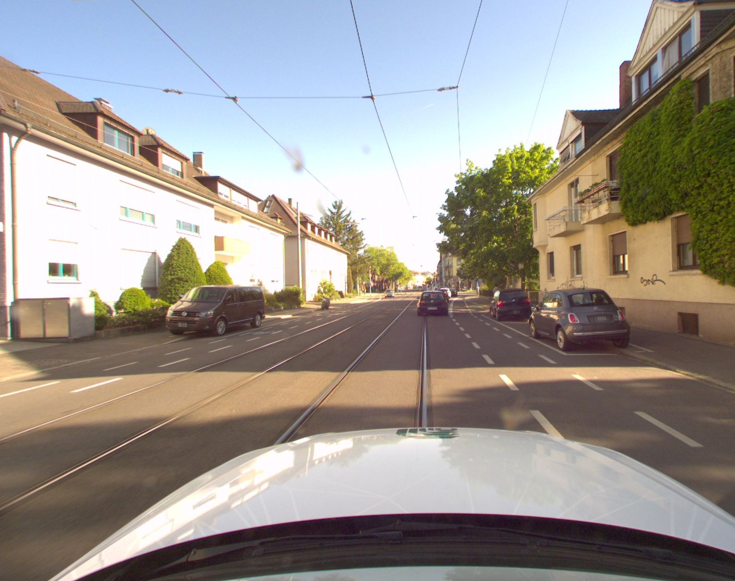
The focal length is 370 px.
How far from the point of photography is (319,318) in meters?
21.9

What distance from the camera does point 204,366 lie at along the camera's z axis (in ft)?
28.2

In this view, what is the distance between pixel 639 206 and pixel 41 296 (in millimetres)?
20071

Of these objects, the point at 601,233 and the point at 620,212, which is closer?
the point at 620,212

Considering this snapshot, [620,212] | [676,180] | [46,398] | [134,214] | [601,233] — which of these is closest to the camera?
[46,398]

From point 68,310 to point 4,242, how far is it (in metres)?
2.89

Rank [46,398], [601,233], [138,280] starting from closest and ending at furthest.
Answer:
1. [46,398]
2. [601,233]
3. [138,280]

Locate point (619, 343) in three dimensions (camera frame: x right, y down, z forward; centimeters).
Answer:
(615, 129, 834)

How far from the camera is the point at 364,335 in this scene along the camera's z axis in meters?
12.5

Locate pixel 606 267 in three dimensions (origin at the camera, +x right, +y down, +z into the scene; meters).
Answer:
(9.38, -0.90, 13.47)

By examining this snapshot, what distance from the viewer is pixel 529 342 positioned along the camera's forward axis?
9.91 m

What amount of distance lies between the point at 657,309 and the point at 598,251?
433cm

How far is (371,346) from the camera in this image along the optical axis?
400 inches

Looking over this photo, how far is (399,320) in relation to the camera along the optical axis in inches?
708

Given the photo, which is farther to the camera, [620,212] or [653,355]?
[620,212]

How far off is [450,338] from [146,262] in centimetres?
1583

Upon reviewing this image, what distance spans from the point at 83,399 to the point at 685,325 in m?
13.5

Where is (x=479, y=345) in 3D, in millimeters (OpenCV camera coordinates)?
(2983, 1439, 9505)

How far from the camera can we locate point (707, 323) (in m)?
8.29

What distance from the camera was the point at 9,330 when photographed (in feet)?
45.3

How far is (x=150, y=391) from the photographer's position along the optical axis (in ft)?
21.9

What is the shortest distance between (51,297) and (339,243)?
54.6 m

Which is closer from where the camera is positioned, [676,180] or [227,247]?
[676,180]
